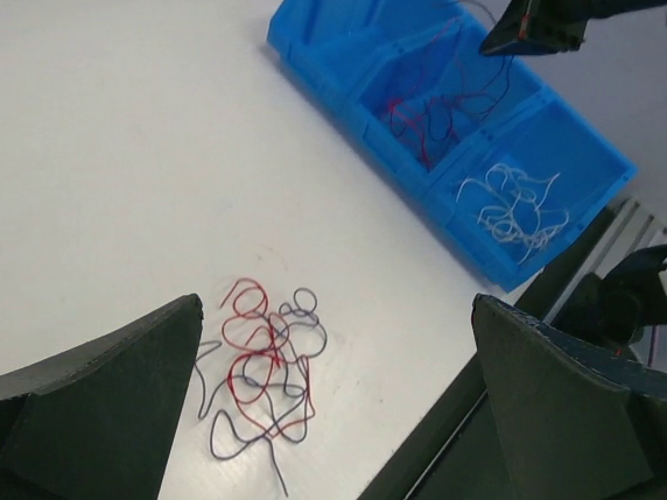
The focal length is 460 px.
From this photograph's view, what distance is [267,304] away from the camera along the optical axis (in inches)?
18.17

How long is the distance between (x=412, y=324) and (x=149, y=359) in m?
0.41

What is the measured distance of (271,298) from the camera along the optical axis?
465 mm

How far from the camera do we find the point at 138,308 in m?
0.42

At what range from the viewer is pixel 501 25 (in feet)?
1.60

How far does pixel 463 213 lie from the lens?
0.53 meters

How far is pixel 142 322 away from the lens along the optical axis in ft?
0.38

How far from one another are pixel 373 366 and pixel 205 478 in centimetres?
18.4

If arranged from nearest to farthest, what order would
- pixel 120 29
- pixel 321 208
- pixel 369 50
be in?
pixel 321 208
pixel 120 29
pixel 369 50

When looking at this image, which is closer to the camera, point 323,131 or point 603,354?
point 603,354

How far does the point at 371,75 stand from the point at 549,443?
1.677 feet

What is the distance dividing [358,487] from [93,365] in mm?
375

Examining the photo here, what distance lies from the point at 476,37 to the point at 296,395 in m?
0.54

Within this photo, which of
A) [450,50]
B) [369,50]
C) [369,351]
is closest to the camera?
[369,351]

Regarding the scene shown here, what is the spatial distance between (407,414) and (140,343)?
392 millimetres

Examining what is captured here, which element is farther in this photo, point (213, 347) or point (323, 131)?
point (323, 131)

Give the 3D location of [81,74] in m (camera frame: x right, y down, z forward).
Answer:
(-0.292, -0.204, 0.530)

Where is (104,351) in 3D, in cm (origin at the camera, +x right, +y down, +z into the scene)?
(-4.8, 2.1, 9.6)

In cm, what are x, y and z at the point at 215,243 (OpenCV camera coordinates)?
(-12.3, -0.7, 47.7)

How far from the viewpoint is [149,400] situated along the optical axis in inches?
4.29

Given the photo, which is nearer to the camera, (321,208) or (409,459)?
(409,459)

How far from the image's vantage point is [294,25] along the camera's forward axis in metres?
0.61

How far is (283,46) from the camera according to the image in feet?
1.97
